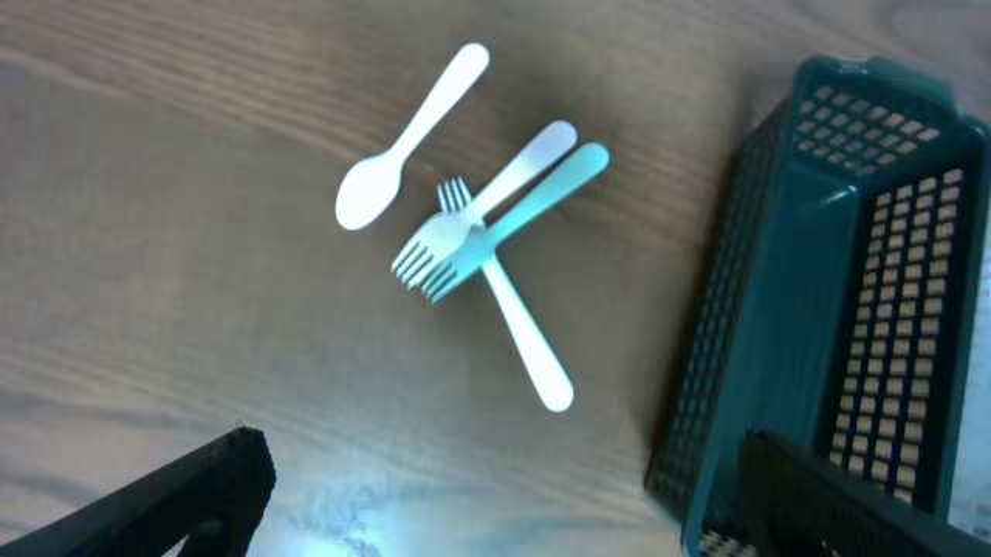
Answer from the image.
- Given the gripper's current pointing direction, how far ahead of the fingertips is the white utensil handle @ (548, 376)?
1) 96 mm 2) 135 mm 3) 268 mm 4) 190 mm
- 4
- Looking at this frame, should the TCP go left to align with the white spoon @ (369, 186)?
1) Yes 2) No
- 1
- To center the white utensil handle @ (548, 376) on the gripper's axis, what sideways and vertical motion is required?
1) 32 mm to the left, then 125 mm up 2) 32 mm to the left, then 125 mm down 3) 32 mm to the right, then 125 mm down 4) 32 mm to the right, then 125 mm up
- 3
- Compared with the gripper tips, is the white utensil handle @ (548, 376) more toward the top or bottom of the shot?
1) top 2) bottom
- 1
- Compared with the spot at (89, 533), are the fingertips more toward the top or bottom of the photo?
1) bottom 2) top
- 2
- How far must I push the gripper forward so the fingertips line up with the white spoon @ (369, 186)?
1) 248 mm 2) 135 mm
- 1
